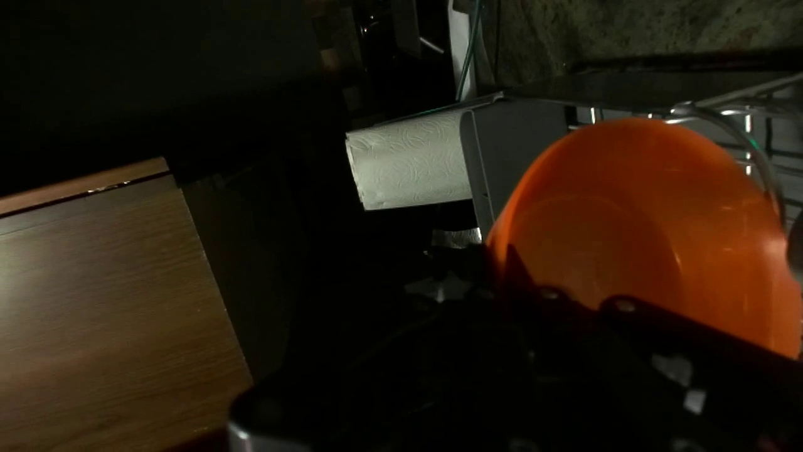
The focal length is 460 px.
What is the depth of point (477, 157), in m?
0.507
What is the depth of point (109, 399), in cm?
62.2
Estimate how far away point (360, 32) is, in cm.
121.2
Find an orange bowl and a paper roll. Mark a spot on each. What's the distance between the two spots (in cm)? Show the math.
Orange bowl: pixel (640, 218), depth ~ 18.9 cm
Paper roll: pixel (405, 152), depth ~ 67.6 cm
Difference in the image plane ~ 14.3 cm
Depth difference = 67.6 - 18.9 = 48.7 cm
Distance = sqrt(difference in the image plane**2 + depth difference**2) = sqrt(14.3**2 + 48.7**2) = 50.8 cm
